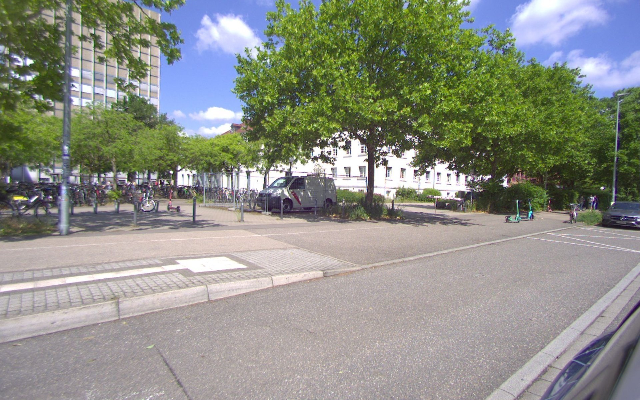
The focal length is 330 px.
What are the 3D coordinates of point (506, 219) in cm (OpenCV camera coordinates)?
(1056, 123, 1836)

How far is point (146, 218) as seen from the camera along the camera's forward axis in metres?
12.4

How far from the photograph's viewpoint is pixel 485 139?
2327cm

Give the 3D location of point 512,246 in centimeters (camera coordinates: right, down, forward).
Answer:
(560, 139, 942)

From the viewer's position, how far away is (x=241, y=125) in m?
16.0

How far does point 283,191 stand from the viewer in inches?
651

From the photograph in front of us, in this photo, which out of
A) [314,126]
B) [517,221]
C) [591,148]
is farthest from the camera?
[591,148]

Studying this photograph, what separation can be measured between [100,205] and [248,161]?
1285 centimetres

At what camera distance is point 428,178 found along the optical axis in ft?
152

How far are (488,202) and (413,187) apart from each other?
16.2 metres

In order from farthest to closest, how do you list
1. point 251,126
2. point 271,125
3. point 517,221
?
point 517,221, point 251,126, point 271,125

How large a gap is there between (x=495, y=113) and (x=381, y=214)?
242 inches

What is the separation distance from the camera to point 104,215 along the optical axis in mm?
13532

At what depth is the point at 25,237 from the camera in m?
6.85

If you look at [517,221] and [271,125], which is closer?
[271,125]

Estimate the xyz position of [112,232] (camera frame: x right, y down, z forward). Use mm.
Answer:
(-4937, 860, 8056)

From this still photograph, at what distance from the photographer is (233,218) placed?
12.7m

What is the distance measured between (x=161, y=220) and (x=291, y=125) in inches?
219

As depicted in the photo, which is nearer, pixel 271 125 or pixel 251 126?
pixel 271 125

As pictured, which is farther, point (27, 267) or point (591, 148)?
point (591, 148)

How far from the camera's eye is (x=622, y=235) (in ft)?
44.0

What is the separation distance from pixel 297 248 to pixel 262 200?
9815 mm

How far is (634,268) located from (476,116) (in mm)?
8100
